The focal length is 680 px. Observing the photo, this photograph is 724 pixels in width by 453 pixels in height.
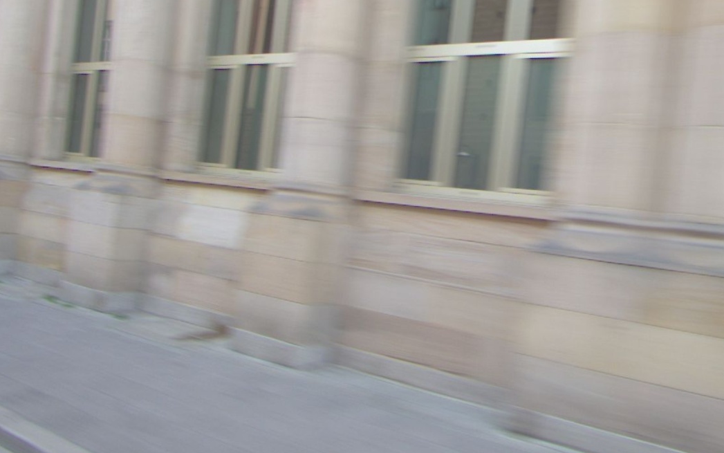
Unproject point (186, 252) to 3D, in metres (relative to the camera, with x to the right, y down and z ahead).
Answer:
(-1.87, 0.28, 7.80)

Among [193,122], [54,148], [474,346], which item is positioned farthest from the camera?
[54,148]

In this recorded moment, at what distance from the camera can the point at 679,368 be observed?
394cm

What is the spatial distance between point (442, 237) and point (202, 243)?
3064 millimetres

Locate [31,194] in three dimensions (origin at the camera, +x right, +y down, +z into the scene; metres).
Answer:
(-4.49, -0.42, 10.25)

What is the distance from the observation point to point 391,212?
6.16 m

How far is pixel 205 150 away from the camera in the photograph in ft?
28.0

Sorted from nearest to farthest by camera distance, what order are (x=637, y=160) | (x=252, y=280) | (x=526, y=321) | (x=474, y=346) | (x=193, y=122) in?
(x=637, y=160)
(x=526, y=321)
(x=474, y=346)
(x=252, y=280)
(x=193, y=122)

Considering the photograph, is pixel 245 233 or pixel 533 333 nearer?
pixel 533 333

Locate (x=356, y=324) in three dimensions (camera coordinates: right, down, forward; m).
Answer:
(-0.04, 0.85, 6.18)

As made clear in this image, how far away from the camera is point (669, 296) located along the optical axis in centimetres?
400

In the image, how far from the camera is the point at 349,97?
6.38 meters

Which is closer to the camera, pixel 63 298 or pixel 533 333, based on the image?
pixel 533 333

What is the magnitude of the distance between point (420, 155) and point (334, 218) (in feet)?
3.21

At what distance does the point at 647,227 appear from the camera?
170 inches

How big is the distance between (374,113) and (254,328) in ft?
7.23

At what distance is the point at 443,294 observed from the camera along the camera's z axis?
558 cm

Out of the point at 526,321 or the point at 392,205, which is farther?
the point at 392,205

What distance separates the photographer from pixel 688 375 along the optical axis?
3.90 m

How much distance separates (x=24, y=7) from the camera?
33.5 ft

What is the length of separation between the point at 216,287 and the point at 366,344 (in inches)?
83.4

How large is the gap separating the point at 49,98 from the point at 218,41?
3.14 metres

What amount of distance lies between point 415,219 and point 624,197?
2070 millimetres
